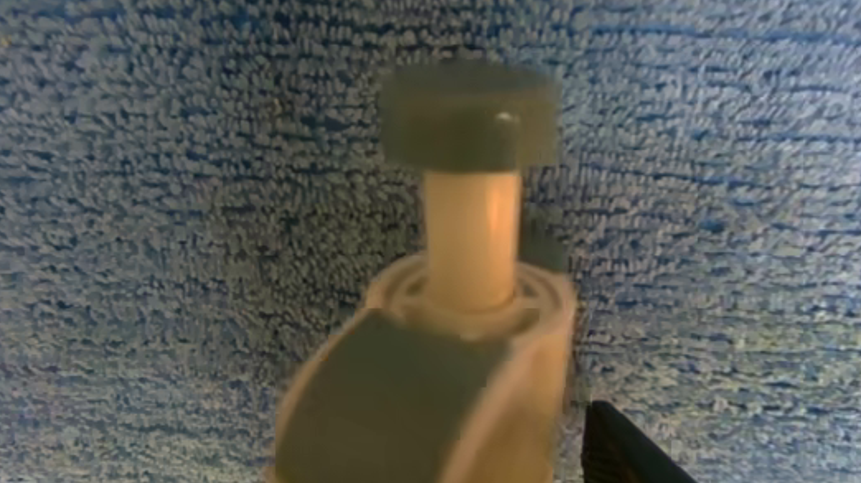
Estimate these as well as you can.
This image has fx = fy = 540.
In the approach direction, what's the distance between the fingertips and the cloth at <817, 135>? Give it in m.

about 0.009 metres

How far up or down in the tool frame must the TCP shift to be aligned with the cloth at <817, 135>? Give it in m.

0.054 metres up

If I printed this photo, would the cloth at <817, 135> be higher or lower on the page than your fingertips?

higher

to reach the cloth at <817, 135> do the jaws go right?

yep

